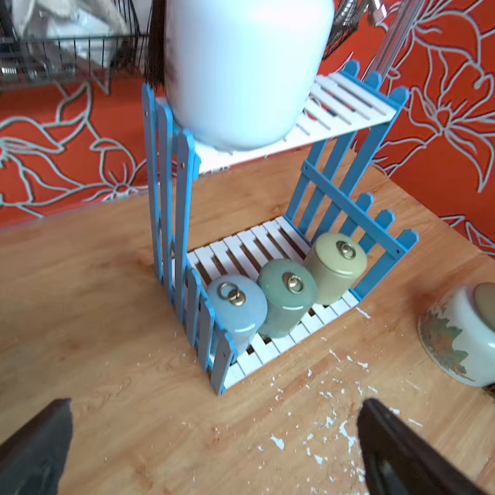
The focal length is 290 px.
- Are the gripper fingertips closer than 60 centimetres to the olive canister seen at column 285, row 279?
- yes
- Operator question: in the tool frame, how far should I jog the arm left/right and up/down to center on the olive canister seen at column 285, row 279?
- right by 9.7 centimetres, then down by 11.5 centimetres
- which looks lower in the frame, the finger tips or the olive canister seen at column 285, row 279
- the finger tips
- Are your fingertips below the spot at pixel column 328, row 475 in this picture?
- no
